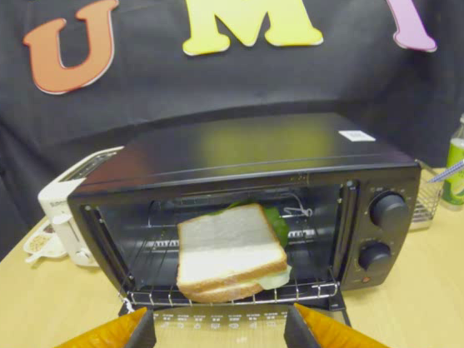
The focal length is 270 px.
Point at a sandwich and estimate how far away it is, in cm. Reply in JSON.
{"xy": [234, 259], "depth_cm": 24.8}
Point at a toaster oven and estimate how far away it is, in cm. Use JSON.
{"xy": [301, 163], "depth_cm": 21.5}
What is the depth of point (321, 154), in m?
0.226
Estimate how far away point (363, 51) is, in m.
0.502
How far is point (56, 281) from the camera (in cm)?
39.6
